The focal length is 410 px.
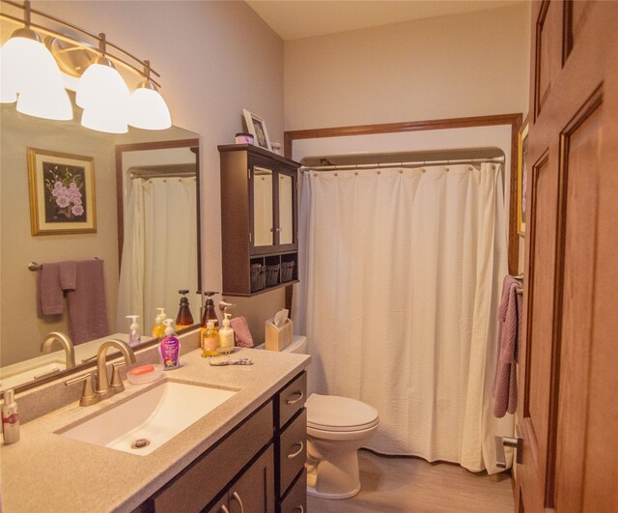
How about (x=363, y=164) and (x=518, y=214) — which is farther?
(x=363, y=164)

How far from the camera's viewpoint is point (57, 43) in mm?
1265

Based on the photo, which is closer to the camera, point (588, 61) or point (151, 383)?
point (588, 61)

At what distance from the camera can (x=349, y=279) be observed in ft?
9.02

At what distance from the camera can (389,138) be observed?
8.63ft

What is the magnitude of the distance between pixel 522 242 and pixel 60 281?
2.15 m

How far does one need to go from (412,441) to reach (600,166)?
2.53m

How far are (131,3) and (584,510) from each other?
1.91 metres

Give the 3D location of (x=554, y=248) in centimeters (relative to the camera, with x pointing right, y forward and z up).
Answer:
(41, 68, 1)

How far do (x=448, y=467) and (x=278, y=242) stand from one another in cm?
175

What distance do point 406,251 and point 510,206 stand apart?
0.66m

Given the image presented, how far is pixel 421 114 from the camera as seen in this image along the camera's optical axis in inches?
101

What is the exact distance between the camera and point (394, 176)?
8.58 ft

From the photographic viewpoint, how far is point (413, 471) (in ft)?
8.16

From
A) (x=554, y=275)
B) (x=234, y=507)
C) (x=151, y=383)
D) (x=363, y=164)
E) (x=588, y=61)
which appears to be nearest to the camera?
(x=588, y=61)

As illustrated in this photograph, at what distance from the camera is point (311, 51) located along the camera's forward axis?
2754 mm

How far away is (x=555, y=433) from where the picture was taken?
664mm

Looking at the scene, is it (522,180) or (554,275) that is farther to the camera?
(522,180)

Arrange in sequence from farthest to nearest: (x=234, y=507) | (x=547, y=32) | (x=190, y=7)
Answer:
1. (x=190, y=7)
2. (x=234, y=507)
3. (x=547, y=32)

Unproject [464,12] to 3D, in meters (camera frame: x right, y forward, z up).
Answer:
(0.93, 2.42, 1.45)

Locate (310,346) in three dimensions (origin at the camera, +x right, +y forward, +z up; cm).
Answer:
(1, 287, -63)

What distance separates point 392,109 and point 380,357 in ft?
5.29

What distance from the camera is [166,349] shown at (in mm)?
1595
